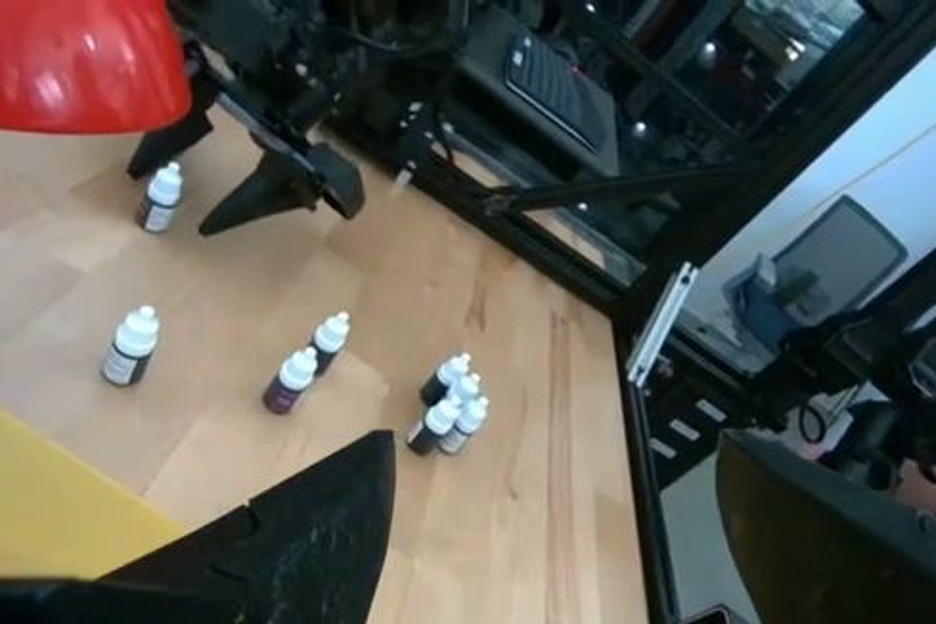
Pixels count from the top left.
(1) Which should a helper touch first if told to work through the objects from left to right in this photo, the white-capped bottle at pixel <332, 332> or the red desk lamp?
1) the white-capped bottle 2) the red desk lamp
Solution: 2) the red desk lamp
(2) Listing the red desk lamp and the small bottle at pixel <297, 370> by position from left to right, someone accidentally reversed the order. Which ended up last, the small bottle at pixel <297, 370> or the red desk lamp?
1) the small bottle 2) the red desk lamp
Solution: 2) the red desk lamp
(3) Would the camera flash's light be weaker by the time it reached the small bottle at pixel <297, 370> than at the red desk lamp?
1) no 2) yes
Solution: 2) yes
